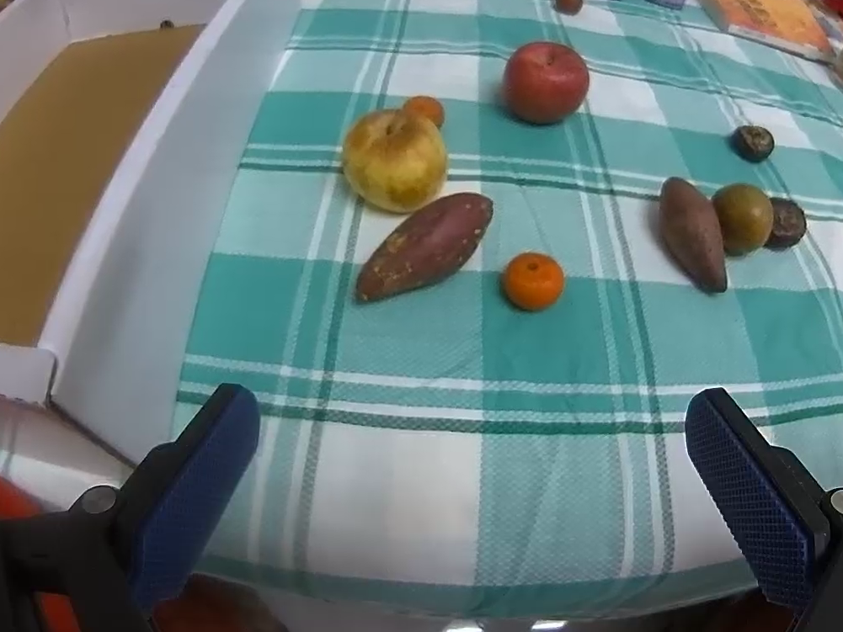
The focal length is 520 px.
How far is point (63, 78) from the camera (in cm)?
40.6
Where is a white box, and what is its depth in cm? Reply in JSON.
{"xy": [104, 362], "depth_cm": 16.2}
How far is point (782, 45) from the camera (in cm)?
60.6
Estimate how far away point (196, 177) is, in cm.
26.5
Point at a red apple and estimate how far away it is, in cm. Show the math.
Location: (543, 73)
Edge pixels: (503, 82), (589, 82)
Size in the image = 589 − 503 = 86 px
True size ≈ 6.7 cm
Distance from the camera = focal length × true size ÷ size in the image = 520 × 6.7 ÷ 86 = 40.5 cm
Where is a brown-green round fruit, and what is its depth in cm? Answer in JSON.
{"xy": [744, 210], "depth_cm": 31.4}
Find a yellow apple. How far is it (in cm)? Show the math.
Location: (393, 156)
Edge pixels: (342, 160), (446, 160)
Size in the image = 446 − 342 = 104 px
True size ≈ 6.3 cm
Distance from the camera = focal length × true size ÷ size in the image = 520 × 6.3 ÷ 104 = 31.5 cm
